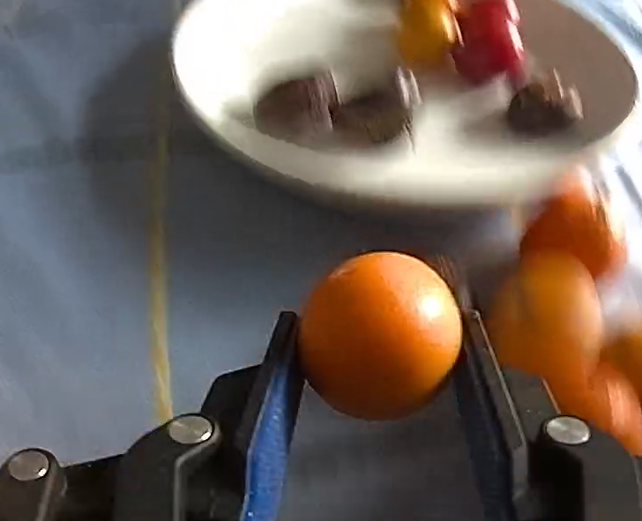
| camera depth of the white bowl seen at (x=244, y=136) | 20.9 cm |
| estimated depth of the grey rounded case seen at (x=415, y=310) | Can't see any grey rounded case |
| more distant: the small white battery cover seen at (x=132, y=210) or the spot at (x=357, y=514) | Not visible |
| the spot at (x=521, y=4) depth value | 32.2 cm |
